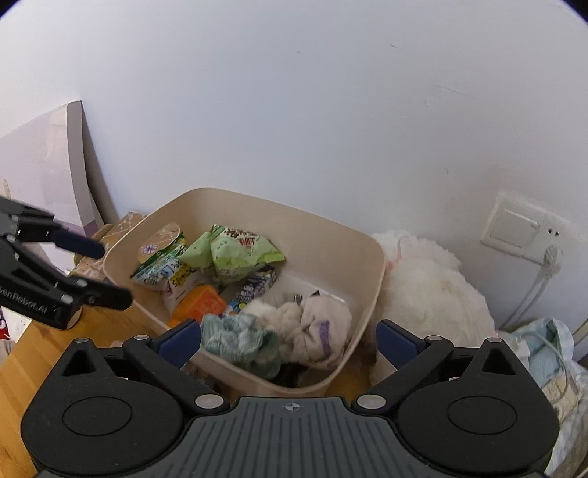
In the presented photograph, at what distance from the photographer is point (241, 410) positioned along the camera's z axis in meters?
0.05

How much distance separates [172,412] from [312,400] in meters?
0.04

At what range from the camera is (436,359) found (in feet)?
0.20

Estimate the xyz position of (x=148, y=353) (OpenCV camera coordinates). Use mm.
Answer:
(-54, 40, 65)

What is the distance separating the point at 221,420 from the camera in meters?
0.04

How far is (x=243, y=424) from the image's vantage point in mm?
42

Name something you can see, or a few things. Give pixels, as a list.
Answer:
- beige bin [369,294]
- long printed candy box [254,285]
- green knit cloth [239,340]
- green snack bags [235,250]
- desk [22,353]

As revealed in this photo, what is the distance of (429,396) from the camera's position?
4.6cm

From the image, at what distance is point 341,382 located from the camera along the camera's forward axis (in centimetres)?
21.7

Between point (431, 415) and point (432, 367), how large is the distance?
0.072 ft

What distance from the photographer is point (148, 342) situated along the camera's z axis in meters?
0.07

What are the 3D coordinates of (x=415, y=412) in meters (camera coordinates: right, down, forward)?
(0.033, 0.045, 0.042)

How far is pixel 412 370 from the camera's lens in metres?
0.06

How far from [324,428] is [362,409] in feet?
0.04
